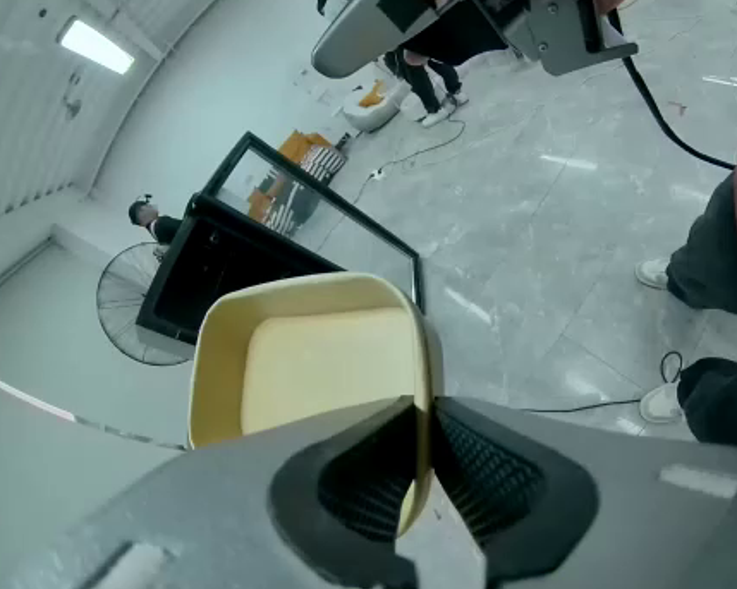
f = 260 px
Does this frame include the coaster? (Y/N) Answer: N.
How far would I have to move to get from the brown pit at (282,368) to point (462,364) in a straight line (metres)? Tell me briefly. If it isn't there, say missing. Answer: missing
